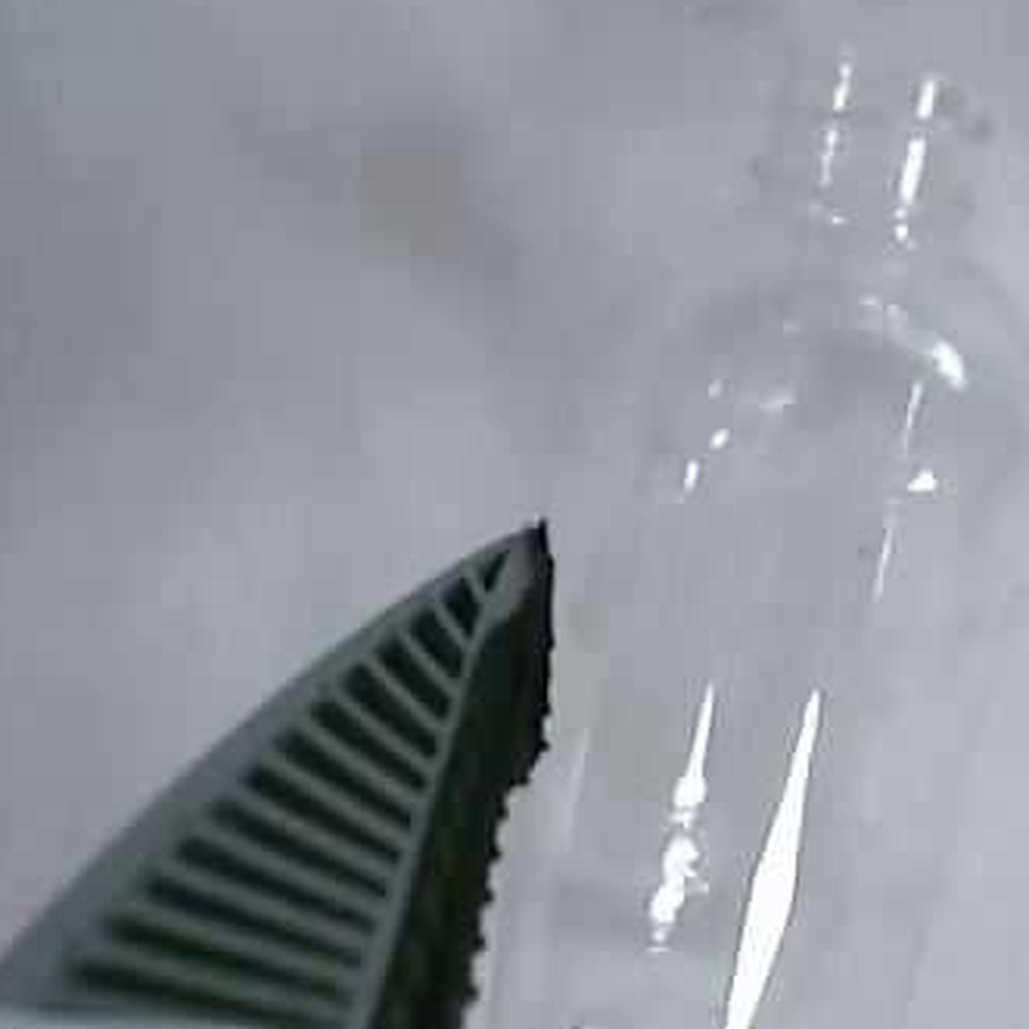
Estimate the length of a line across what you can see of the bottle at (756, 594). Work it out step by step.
Real size ≈ 4.7 cm
Edges: (575, 559), (984, 640)
Apparent size = sqrt((984 - 575)^2 + (640 - 559)^2) = 417 px
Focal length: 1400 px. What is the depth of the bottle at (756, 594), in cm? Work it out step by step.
Depth = focal length * real size / apparent size = 1400 * 4.7 / 417 = 15.8 cm
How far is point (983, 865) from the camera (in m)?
0.165
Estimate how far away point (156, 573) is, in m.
0.151
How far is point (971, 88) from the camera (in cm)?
14.3
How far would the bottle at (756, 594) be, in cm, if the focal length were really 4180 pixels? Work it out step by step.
Depth = focal length * real size / apparent size = 4180 * 4.7 / 417 = 47.1 cm
